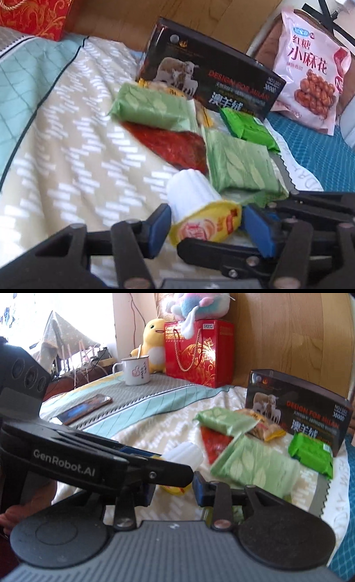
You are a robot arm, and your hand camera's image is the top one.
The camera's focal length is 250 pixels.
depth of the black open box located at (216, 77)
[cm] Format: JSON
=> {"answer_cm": 32.0}
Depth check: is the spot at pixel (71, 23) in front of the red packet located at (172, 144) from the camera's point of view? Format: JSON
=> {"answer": false}
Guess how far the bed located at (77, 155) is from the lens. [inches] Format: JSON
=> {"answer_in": 7.0}
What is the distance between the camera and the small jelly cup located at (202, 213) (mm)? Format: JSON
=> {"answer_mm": 134}
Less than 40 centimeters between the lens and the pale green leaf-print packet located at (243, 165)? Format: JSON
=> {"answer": true}
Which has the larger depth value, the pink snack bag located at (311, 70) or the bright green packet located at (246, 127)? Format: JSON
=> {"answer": "pink snack bag"}
